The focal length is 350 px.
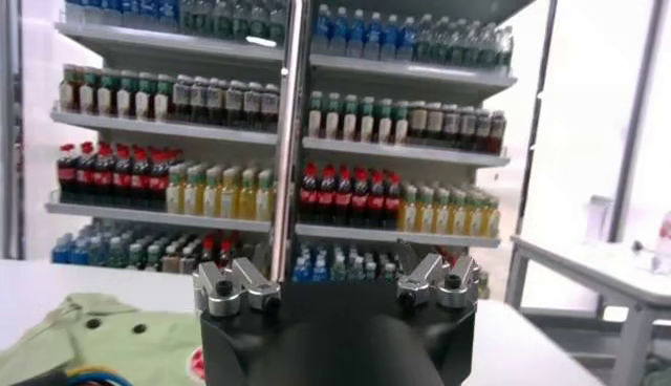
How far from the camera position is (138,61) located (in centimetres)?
162.8

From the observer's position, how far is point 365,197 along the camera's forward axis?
1473 millimetres

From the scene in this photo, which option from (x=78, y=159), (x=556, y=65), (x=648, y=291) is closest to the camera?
(x=648, y=291)

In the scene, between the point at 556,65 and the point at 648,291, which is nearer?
the point at 648,291

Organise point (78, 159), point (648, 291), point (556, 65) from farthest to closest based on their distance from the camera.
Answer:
1. point (556, 65)
2. point (78, 159)
3. point (648, 291)

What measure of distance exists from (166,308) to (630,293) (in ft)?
3.403

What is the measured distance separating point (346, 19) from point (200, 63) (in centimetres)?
69.8

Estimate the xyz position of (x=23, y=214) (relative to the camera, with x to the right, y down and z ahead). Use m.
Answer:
(-1.204, 0.066, 1.315)

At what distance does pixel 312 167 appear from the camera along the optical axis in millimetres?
1480

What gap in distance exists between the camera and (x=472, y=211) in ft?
4.903

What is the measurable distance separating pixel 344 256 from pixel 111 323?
1.222 m

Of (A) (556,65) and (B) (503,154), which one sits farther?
(A) (556,65)

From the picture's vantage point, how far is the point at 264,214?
4.729 ft

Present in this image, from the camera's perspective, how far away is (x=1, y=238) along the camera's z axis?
6.594 ft

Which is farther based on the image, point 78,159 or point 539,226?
point 539,226

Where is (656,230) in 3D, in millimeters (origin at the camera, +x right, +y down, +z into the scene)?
(2007, 209, 2181)

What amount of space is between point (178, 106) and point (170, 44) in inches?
9.46

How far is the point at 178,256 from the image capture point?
56.81 inches

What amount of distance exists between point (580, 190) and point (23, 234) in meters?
2.858

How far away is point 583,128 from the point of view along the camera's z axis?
6.894 ft

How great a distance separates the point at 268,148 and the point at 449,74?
89.7cm

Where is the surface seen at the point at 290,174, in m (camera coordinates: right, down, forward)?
(-0.184, -0.085, 1.322)

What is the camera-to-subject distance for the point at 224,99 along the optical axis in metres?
1.431
